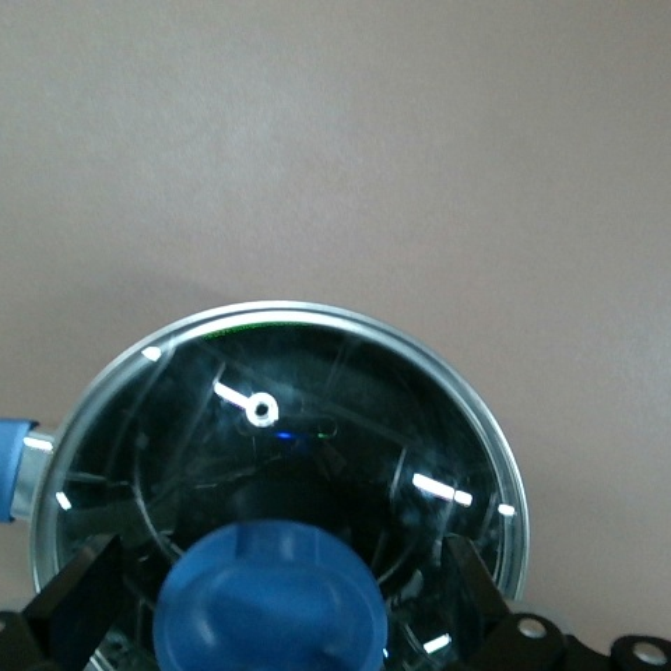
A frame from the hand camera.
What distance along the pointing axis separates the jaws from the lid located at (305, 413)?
I'd say 0.018 meters.

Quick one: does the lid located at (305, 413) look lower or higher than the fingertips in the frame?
The lid located at (305, 413) is higher in the frame.

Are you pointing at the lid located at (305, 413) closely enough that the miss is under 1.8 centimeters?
no

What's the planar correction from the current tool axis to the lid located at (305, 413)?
Shift 0.006 meters right and 0.037 meters up.

